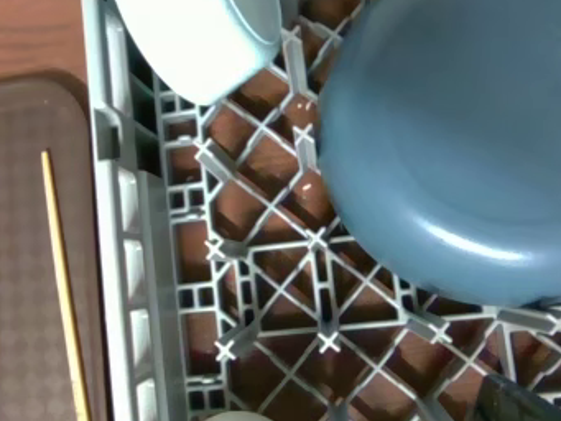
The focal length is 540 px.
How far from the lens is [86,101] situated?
38.6cm

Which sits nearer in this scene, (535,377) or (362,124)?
(362,124)

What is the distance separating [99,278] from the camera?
370mm

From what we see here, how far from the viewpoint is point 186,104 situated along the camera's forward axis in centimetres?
36.7

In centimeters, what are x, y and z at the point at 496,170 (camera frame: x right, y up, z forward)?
(9.8, 1.8, 25.6)

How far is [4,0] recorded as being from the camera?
1.321 feet

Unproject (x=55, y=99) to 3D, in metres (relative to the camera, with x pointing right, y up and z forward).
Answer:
(-0.168, 0.083, 0.385)

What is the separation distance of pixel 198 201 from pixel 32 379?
17.7cm

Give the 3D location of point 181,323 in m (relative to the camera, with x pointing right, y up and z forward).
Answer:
(-0.066, -0.075, 0.349)

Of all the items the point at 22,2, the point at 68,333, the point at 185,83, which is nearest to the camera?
the point at 185,83

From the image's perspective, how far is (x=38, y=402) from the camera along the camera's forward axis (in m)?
0.36

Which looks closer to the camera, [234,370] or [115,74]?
[115,74]

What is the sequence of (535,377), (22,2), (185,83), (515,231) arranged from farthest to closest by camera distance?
(22,2)
(535,377)
(185,83)
(515,231)

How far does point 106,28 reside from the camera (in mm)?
295

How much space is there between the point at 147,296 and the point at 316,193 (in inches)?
5.14

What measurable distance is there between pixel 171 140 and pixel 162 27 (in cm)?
11.9

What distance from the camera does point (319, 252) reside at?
34.9 cm

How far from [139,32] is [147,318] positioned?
0.509ft

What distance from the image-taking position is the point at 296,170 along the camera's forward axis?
36.2cm

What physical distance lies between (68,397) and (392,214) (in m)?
0.26

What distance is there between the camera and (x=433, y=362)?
340 mm

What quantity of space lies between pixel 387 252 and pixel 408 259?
0.01 metres

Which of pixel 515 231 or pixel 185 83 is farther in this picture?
pixel 185 83
